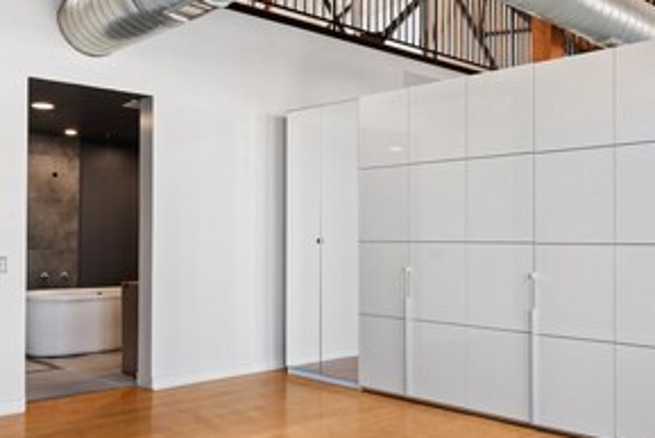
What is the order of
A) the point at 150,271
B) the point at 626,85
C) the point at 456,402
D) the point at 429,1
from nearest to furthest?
the point at 626,85 → the point at 456,402 → the point at 150,271 → the point at 429,1

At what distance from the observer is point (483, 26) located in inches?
396

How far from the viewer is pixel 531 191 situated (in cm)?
489

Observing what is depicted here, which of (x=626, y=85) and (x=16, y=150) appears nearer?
(x=626, y=85)

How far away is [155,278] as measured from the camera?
6680 millimetres

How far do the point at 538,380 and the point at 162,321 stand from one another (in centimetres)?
346

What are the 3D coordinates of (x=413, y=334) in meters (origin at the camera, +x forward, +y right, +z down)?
(5.80, 0.72, 0.94)

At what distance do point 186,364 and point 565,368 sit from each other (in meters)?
3.60

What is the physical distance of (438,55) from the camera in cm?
891

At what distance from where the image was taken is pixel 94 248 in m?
9.97

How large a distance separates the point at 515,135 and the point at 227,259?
3245 millimetres

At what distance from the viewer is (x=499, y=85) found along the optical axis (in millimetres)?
5142

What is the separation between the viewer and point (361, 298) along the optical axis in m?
6.35

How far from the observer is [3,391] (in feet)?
19.5

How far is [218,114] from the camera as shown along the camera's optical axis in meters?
7.08

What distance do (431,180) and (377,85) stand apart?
9.43ft

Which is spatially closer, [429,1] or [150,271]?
[150,271]

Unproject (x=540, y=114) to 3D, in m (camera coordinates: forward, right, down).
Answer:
(4.83, 1.49, -0.73)

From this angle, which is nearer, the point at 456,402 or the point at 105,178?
the point at 456,402

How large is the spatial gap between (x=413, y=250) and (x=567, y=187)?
158 cm

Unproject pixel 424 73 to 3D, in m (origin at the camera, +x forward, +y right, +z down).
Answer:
(8.78, 1.23, -1.78)

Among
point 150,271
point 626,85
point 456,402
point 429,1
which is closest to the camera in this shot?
point 626,85

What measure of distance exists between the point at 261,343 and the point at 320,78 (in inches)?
110
